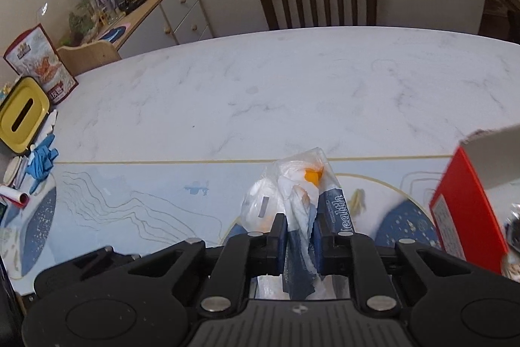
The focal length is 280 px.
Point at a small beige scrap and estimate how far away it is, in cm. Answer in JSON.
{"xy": [359, 199], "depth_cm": 29.9}
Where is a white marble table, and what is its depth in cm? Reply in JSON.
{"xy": [302, 82], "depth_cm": 42.1}
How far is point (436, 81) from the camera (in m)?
0.386
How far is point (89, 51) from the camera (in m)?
0.578
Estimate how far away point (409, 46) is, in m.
0.441
